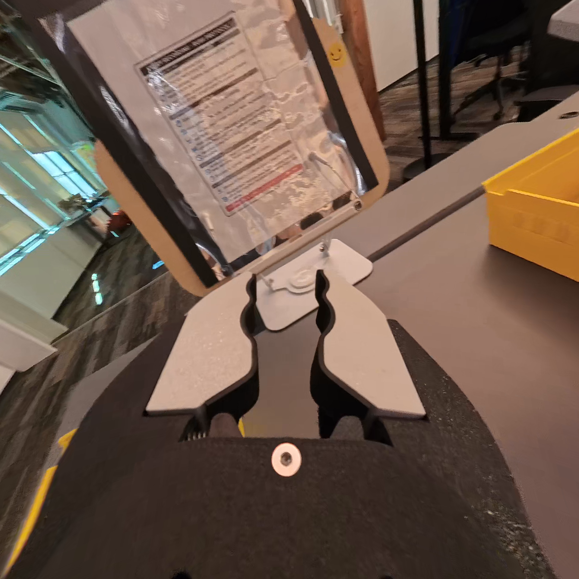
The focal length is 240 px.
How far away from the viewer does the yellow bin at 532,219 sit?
11.3 inches, roughly.
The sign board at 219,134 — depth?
Close to 11.7 inches.
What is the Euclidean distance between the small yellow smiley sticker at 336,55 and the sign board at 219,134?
7.0 inches or so.
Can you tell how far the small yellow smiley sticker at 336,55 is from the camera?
Close to 11.9 inches.
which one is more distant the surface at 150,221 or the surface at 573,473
The surface at 150,221, by depth.
